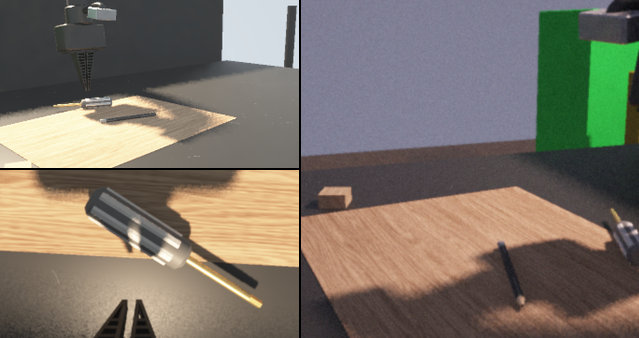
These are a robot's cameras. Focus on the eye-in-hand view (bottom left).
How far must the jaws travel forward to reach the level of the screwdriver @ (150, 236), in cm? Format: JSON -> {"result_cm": 1.8}
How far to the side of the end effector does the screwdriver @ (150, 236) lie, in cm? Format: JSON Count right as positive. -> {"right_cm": 1.1}
